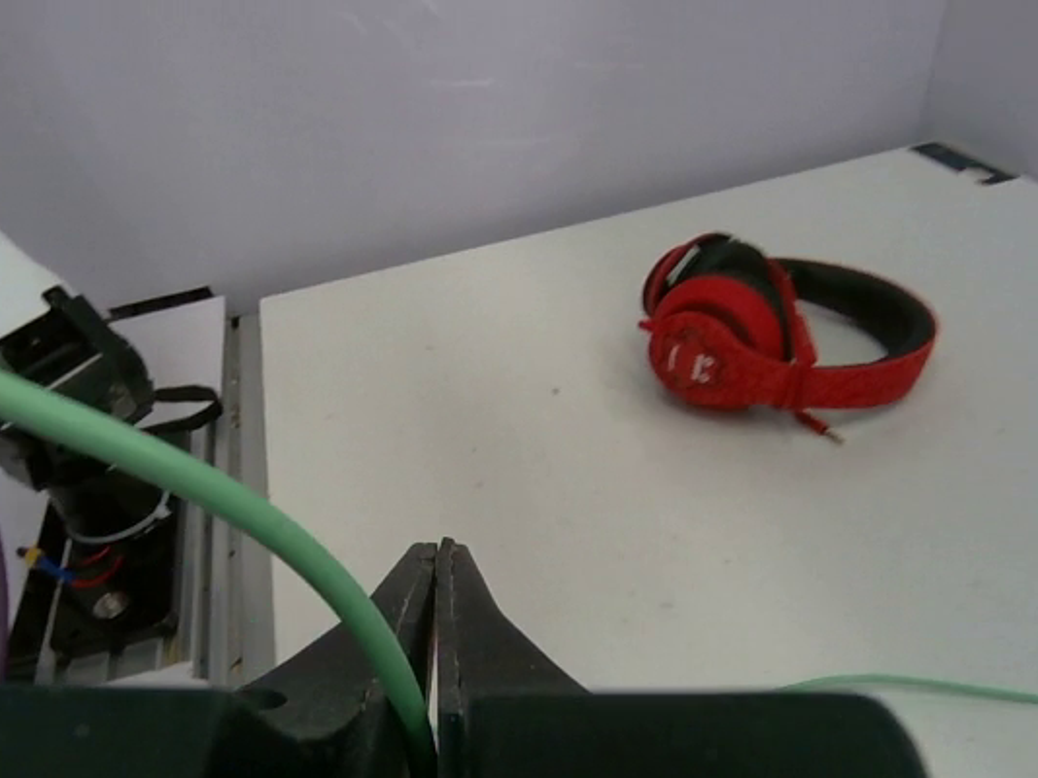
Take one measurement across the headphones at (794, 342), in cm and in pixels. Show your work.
Physical span ≈ 17.6 cm
Edges: (642, 300), (917, 376)
Span in pixels = sqrt((917 - 642)^2 + (376 - 300)^2) = 285 px
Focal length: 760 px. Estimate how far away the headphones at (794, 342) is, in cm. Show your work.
Distance from the camera = focal length * physical span / span in pixels = 760 * 17.6 / 285 = 46.9 cm
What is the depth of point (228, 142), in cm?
64.8
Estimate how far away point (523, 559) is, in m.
0.43
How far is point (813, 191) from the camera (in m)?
0.72
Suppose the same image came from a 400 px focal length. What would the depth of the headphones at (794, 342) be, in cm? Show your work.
Distance from the camera = focal length * physical span / span in pixels = 400 * 17.6 / 285 = 24.7 cm
